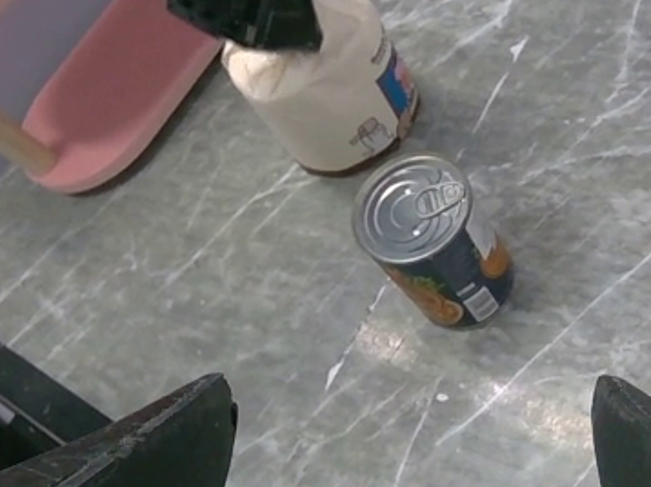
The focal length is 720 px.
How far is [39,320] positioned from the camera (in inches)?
27.52

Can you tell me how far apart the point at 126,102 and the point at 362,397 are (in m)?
0.408

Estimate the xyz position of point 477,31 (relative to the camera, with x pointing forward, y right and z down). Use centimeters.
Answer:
(61.0, 13.0, -18.0)

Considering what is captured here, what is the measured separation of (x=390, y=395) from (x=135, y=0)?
55.0cm

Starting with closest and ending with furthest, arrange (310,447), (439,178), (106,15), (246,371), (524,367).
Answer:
(439,178)
(524,367)
(310,447)
(246,371)
(106,15)

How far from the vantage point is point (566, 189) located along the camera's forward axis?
498 millimetres

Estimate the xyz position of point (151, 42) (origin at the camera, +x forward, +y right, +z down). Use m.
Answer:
(0.773, -0.171, -0.201)

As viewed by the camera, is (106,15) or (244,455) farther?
(106,15)

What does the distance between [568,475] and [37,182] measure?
58.0cm

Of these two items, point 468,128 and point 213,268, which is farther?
point 213,268

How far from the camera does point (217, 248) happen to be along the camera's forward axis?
63.4 centimetres

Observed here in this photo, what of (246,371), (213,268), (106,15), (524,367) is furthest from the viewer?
(106,15)

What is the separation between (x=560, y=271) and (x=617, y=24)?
8.49 inches

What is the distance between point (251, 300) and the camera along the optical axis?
0.588 meters

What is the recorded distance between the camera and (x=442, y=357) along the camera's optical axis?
0.483 m

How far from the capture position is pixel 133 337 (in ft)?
2.071

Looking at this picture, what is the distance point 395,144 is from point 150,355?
0.267 metres

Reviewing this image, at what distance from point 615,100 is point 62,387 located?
1.690 ft

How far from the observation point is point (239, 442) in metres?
0.531

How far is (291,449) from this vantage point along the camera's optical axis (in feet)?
1.661

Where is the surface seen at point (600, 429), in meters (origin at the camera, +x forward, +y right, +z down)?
(0.133, 0.054, 0.037)

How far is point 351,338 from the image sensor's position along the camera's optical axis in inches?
20.70
